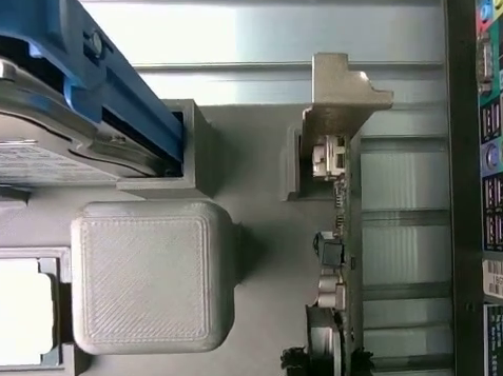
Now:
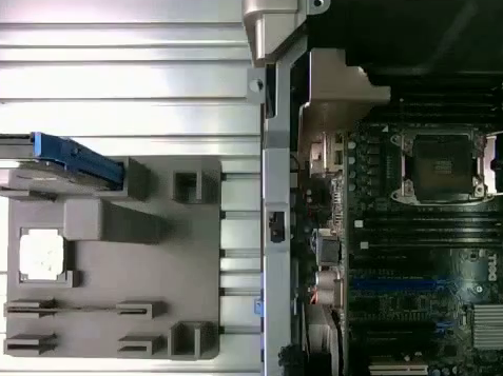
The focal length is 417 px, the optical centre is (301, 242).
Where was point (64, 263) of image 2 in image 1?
[56, 331]
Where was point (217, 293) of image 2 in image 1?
hidden
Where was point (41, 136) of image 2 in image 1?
out of view
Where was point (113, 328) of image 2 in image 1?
out of view
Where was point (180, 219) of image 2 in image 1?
[286, 231]
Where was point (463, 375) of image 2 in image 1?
out of view
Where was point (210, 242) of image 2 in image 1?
hidden
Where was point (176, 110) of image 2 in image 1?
[266, 14]
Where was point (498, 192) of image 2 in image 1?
out of view
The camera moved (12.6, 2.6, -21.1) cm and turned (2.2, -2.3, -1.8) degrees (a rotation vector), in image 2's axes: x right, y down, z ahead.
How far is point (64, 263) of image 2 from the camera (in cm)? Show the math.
Same point in image 1: (56, 331)
Lens distortion: small
Corrected for the turn = (56, 331) rotated by (-2.2, 2.3, 1.8) degrees = (73, 338)
Parallax in y = 338 - 263 = 75 px
Pixels from centre = 338 - 242 = 96 px
Depth = (focal length × move down - pixels from centre × move ahead) / parallax = (417 × 2.6 - 96 × (-21.1)) / 75 = (1084.2 - (-2025.6)) / 75 = 3109.8 / 75 = 41.5 cm
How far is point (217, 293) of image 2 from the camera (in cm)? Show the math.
Same point in image 1: hidden, so can't triangulate
Estimated depth ≈ 42.6 cm
